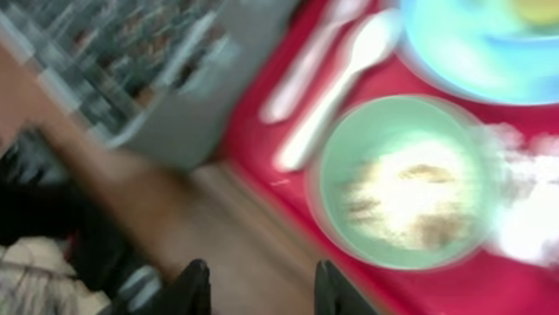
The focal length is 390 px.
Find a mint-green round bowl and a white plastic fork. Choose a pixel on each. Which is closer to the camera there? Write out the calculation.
Mint-green round bowl: at (396, 120), depth ~ 29.2 cm
White plastic fork: at (348, 5), depth ~ 34.7 cm
Compare the depths: 29.2 < 34.7
Closer to the camera: mint-green round bowl
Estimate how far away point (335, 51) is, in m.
0.350
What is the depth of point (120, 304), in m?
0.359
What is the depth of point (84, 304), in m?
0.376
